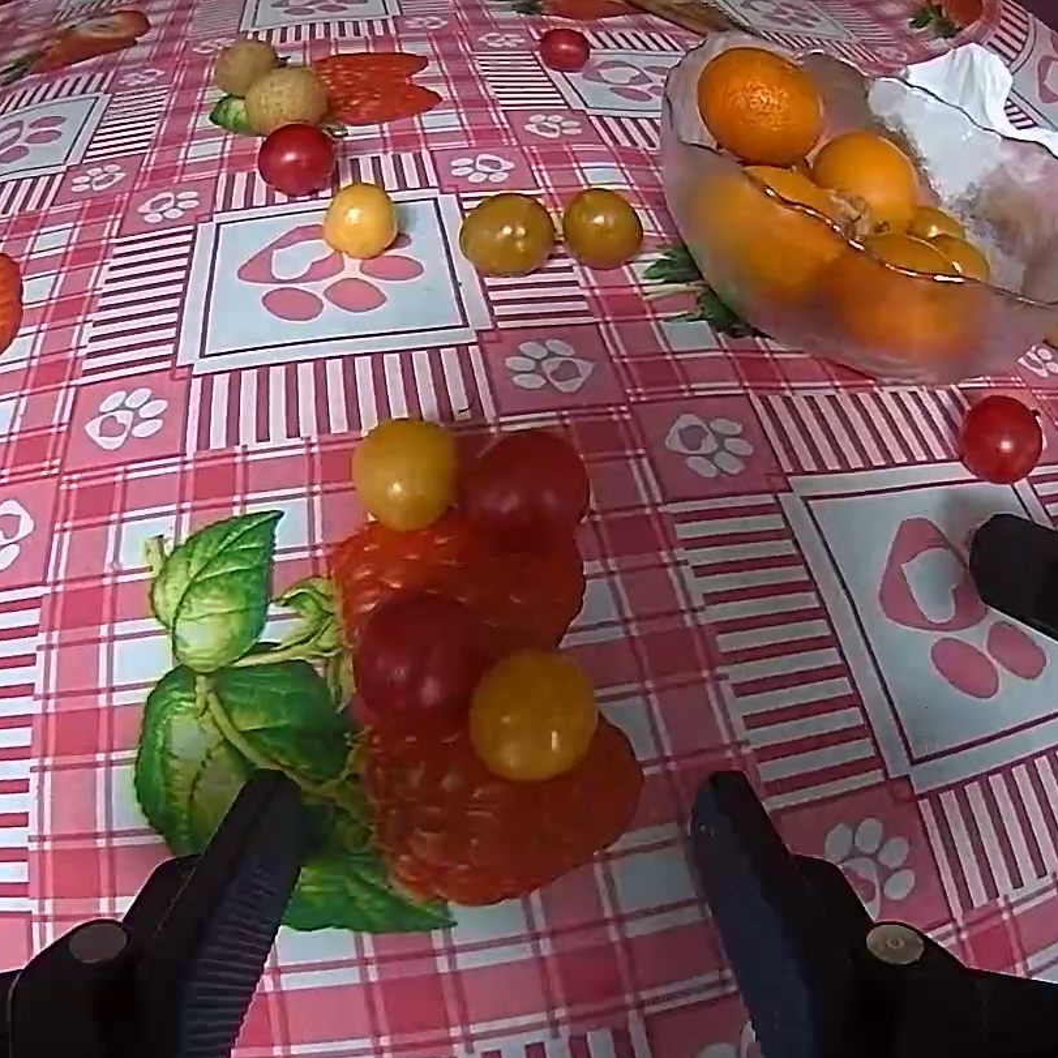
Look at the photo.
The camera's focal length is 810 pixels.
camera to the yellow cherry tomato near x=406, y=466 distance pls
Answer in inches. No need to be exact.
Around 6 in.
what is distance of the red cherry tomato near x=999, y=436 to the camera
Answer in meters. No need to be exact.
Roughly 0.16 m from the viewpoint.
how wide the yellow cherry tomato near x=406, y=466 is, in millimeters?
It's about 19 mm across.
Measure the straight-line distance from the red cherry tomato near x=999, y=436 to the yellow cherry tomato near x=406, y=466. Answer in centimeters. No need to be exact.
About 13 cm, straight-line.
